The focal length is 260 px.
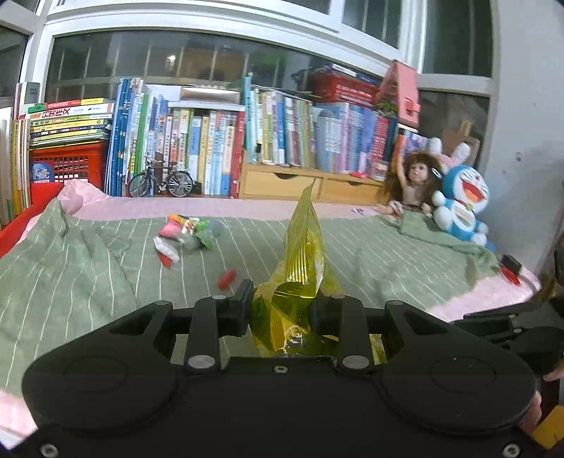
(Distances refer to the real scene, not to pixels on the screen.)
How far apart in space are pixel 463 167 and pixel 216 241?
71.7 centimetres

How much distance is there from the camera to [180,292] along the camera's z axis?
29.7cm

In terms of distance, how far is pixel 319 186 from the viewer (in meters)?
0.784

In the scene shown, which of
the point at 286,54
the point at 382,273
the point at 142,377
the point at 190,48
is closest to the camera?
the point at 142,377

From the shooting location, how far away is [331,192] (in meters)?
0.803

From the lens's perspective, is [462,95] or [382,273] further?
[462,95]

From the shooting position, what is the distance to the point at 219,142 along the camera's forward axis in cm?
66.9

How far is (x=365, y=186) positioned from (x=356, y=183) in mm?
38

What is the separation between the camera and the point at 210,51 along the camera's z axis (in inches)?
30.28

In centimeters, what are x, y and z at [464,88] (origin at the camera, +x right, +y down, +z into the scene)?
(68.8, -49.9, 70.6)

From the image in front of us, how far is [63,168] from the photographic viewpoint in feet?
1.536

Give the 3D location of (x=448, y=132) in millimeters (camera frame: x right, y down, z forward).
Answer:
(627, -334, 797)

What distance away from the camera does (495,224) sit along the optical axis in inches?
24.33

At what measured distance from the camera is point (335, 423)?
0.130 ft

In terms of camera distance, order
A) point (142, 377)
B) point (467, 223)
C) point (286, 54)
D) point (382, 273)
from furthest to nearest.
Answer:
1. point (286, 54)
2. point (467, 223)
3. point (382, 273)
4. point (142, 377)

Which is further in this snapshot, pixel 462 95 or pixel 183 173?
pixel 462 95

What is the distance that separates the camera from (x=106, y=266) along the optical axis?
0.274 meters

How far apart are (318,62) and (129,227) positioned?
2.792 feet

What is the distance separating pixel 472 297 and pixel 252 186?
0.595 metres

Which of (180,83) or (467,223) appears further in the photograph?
(180,83)

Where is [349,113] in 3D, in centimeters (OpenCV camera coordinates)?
(21.8, -34.4, 76.3)

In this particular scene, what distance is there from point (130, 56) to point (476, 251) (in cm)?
122.5

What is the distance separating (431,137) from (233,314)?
104.6 centimetres
